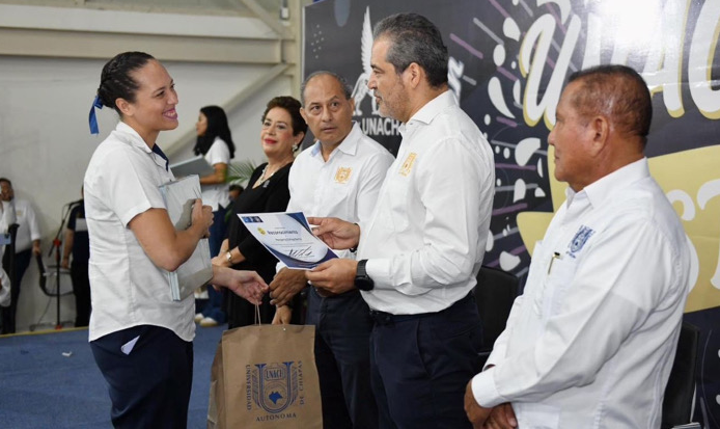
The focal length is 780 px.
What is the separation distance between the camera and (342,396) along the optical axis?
3.00m

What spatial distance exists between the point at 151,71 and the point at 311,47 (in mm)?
3066

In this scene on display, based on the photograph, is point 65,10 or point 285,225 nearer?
point 285,225

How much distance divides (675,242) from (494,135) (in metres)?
2.20

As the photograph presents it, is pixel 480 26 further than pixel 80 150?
No

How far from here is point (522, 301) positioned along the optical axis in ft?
6.02

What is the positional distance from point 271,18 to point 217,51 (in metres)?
0.72

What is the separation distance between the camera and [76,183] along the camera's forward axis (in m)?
8.04

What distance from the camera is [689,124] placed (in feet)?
8.83

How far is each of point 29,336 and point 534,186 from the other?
4843 millimetres

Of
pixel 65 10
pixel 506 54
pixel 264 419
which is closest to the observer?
pixel 264 419

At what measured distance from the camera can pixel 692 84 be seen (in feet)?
8.76

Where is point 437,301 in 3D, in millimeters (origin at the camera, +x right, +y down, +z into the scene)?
(209, 235, 2096)

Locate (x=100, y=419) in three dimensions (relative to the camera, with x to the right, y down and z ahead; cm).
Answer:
(-140, 110, 418)

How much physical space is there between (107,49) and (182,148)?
1242mm

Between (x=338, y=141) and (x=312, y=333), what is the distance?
0.79m

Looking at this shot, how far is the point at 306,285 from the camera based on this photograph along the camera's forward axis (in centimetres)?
308

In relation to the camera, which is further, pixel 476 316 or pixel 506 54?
pixel 506 54

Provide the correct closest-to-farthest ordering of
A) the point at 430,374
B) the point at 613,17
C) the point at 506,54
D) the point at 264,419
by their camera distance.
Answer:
the point at 430,374 → the point at 264,419 → the point at 613,17 → the point at 506,54

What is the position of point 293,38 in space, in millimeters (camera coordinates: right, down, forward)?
(-756, -1980, 8755)

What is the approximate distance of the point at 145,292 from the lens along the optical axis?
2.11m

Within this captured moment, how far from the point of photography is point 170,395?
2177mm

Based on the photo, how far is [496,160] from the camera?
368 centimetres
